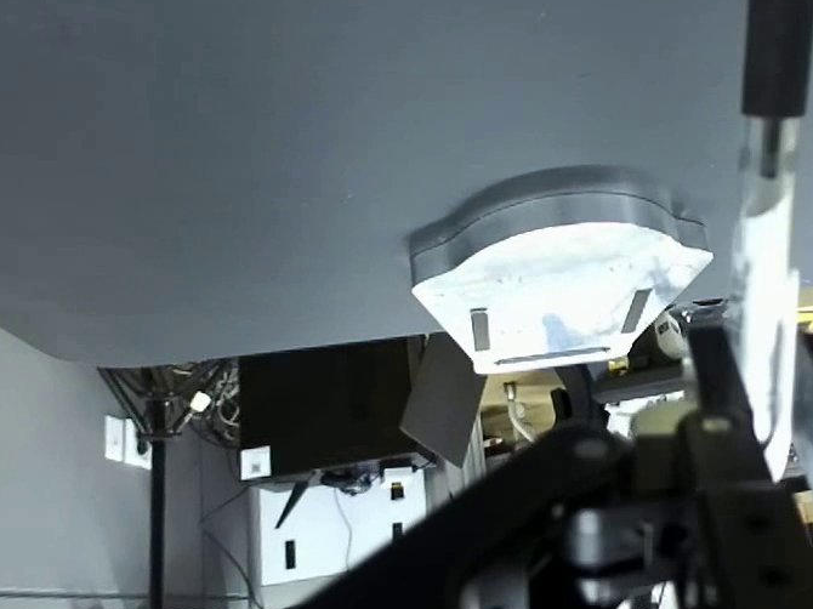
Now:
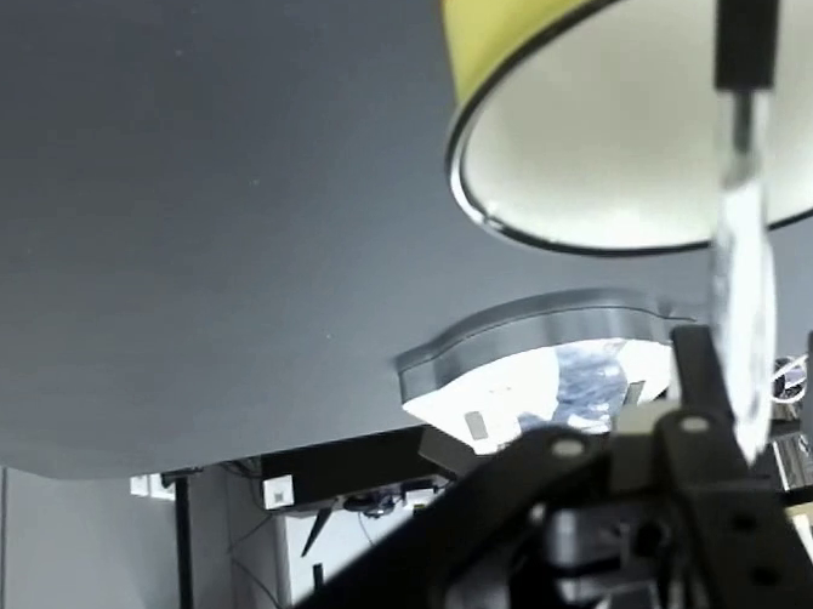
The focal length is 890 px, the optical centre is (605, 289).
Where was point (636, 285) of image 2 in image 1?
[652, 170]
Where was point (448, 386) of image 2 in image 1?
[459, 268]
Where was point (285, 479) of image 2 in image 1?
[263, 451]
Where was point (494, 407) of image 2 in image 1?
[501, 305]
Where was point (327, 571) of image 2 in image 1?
[300, 550]
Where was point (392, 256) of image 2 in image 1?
[424, 94]
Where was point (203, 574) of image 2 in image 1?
[173, 543]
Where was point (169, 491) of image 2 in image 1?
[144, 457]
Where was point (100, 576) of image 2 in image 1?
[69, 537]
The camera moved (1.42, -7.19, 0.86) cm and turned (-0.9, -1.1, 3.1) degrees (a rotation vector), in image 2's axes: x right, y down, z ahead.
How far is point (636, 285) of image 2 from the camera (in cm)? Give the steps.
Same point in image 1: (652, 170)
Lens distortion: small
Without the rotation = (652, 170) rotated by (0.9, 1.1, -3.1) degrees = (662, 153)
Disparity in y = 153 − 285 = -132 px
Pixels from centre = 153 − 289 = -136 px
Depth = (focal length × move down − pixels from centre × move ahead) ÷ disparity = (890 × (-7.19) − (-136) × 0.86) ÷ (-132) = (-6399.1 − (-116.96)) ÷ (-132) = -6282.14 ÷ (-132) = 47.6 cm
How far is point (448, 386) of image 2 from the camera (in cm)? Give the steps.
Same point in image 1: (459, 268)
Lens distortion: small
Without the rotation = (459, 268) rotated by (0.9, 1.1, -3.1) degrees = (475, 262)
Disparity in y = 262 − 386 = -124 px
Pixels from centre = 262 − 289 = -27 px
Depth = (focal length × move down − pixels from centre × move ahead) ÷ disparity = (890 × (-7.19) − (-27) × 0.86) ÷ (-124) = (-6399.1 − (-23.22)) ÷ (-124) = -6375.88 ÷ (-124) = 51.4 cm
